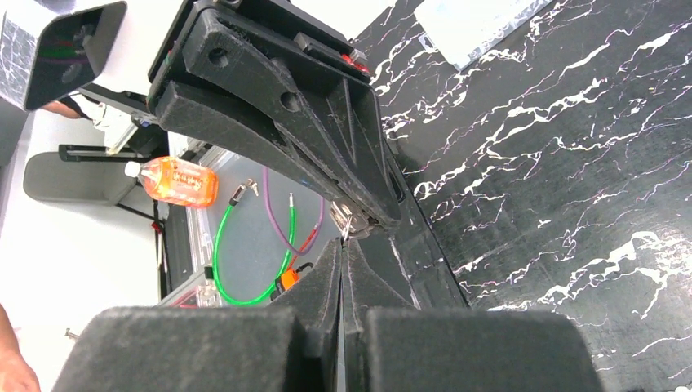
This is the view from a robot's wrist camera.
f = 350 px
The z-distance from the camera to point (503, 93) is 508 millimetres.
The distance between the camera and point (504, 111) comes out to 499 millimetres.
In the comparison between point (617, 260) and point (93, 176), the closer to the camera is point (617, 260).
The 3D distance between point (504, 111) and point (503, 93) comes to 29 millimetres.
Looking through the camera, point (104, 217) is about 2335 millimetres away.
Between point (117, 199) and point (423, 217), the greater distance from the camera belongs to point (117, 199).
Going straight from point (104, 217) to point (617, 260) covers 2733 millimetres.
